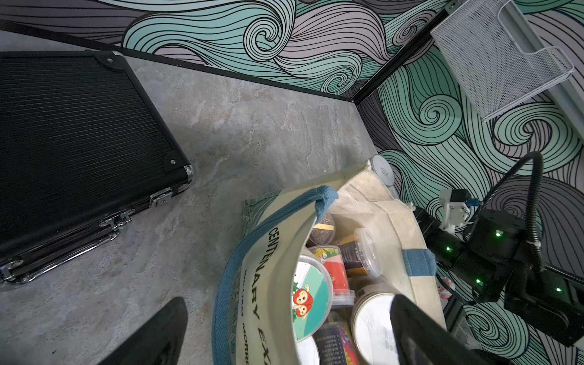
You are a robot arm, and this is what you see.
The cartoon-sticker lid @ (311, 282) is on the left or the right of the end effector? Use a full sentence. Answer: Relative to my fingers, the cartoon-sticker lid @ (311, 282) is on my right.
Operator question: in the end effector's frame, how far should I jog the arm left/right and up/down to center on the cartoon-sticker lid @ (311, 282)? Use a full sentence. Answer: Aligning the claw with the cartoon-sticker lid @ (311, 282) in the gripper's own frame takes 23 millimeters to the right and 82 millimeters down.
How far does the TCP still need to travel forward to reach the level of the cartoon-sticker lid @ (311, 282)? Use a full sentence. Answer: The along-axis distance from the fingertips to the cartoon-sticker lid @ (311, 282) works out to 78 millimeters.
